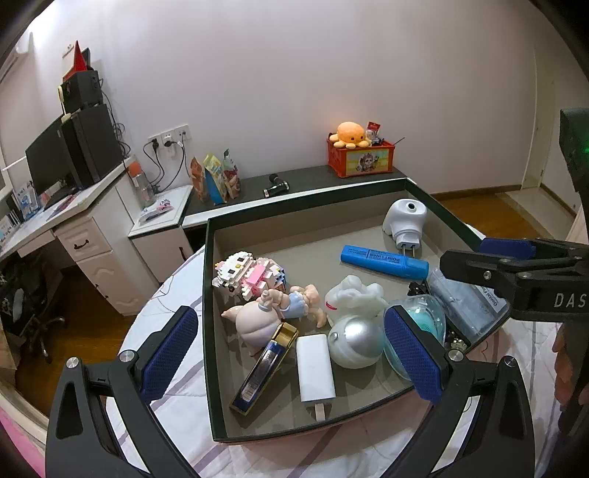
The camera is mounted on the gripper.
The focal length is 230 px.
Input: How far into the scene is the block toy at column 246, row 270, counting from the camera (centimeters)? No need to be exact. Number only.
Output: 20
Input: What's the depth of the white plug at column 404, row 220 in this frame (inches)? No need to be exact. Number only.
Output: 9
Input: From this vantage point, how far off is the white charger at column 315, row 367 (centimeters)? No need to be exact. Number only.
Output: 14
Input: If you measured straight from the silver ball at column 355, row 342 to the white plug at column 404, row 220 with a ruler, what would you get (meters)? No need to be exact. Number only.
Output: 0.16
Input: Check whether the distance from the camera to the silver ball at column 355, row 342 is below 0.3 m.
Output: Yes
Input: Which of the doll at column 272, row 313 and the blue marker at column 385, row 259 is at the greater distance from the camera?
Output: blue marker
